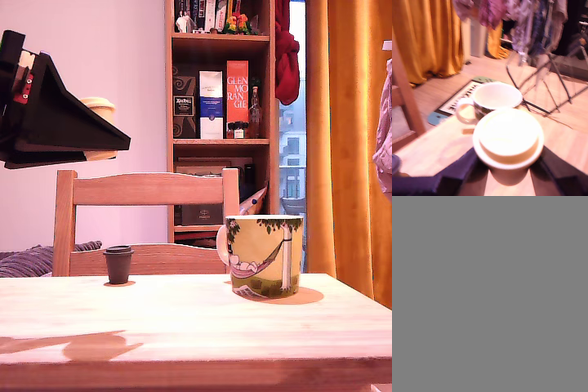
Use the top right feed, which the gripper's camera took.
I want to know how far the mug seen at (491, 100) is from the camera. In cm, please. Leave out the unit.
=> 34.1
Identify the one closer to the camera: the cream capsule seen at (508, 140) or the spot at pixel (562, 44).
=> cream capsule seen at (508, 140)
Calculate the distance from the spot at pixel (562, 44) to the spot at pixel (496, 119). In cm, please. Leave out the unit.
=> 75.2
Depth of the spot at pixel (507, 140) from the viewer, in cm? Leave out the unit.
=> 8.7
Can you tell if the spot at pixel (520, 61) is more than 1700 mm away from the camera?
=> nope
